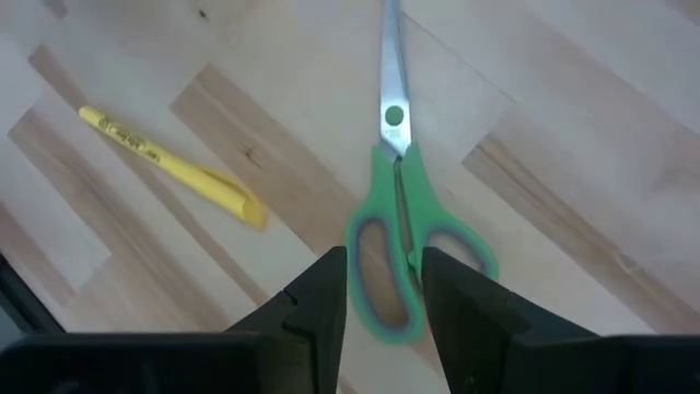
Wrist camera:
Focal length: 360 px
(1) Please estimate how far the surface at 476,199 lies from the surface at 74,257.
Solution: Roughly 0.243 m in a straight line.
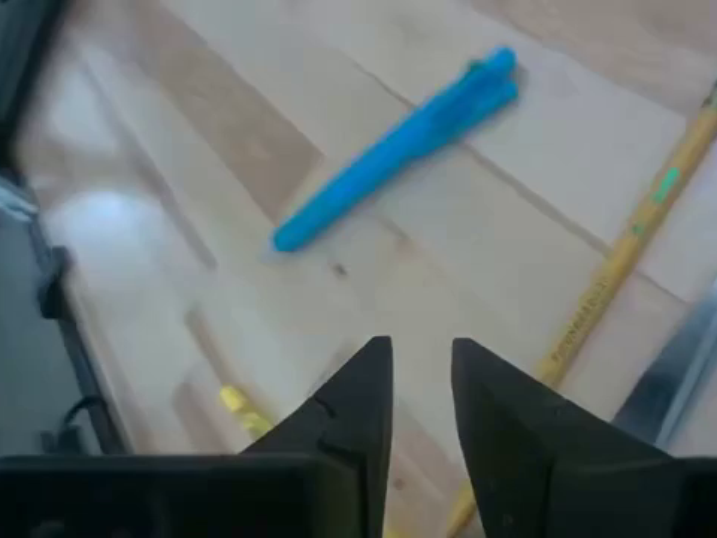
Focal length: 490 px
(2) Please estimate how far the surface at 514,348 lies from the surface at 638,196.
Solution: Roughly 0.065 m in a straight line.
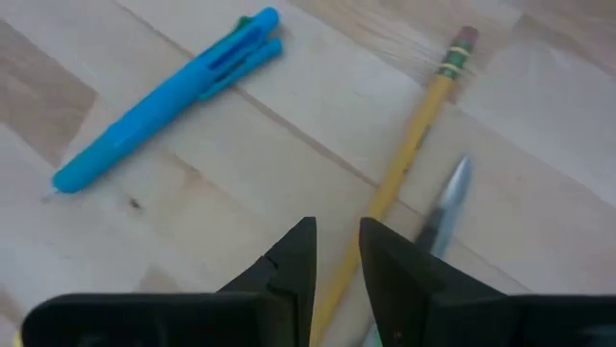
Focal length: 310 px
(3) Please estimate how far the surface at 418,150 lies from the surface at 529,135.
Solution: Roughly 0.043 m in a straight line.
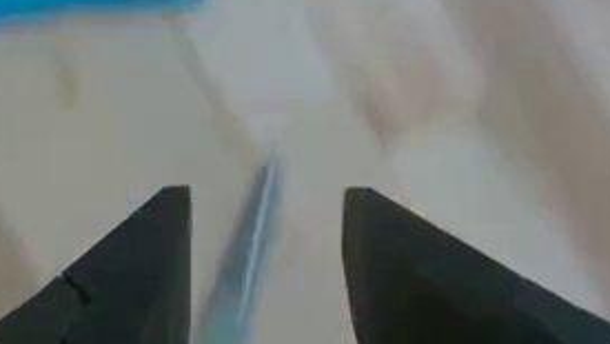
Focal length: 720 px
(4) Please estimate how far the surface at 360,98 lies from the surface at 453,318.
Solution: Roughly 0.207 m in a straight line.
